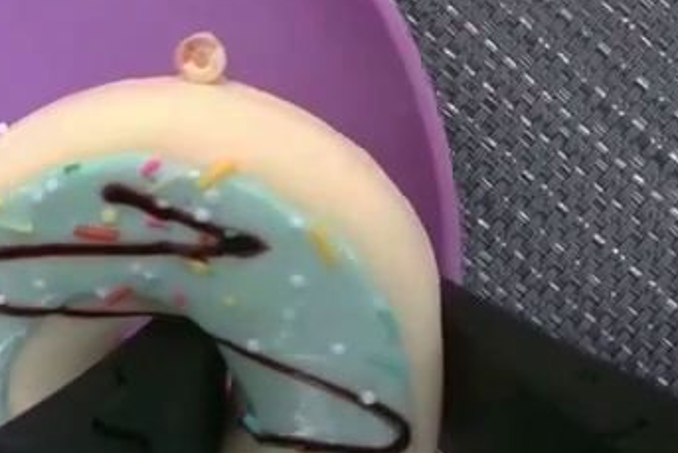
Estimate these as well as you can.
From the end effector fingertips to the dark drizzle at pixel (x=230, y=244) it is 3.7 cm.
